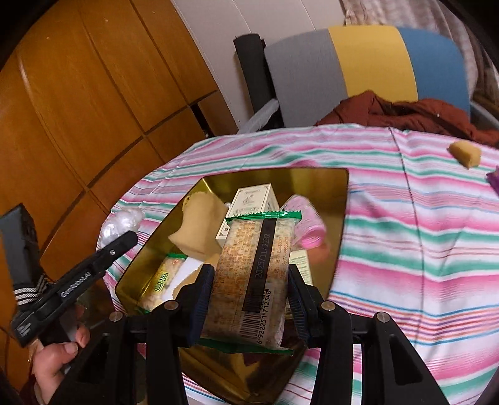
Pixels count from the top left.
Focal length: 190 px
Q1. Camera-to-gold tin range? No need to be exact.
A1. roughly 0.25m

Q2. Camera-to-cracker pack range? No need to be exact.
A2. roughly 0.11m

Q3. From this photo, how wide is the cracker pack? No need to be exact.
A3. roughly 0.05m

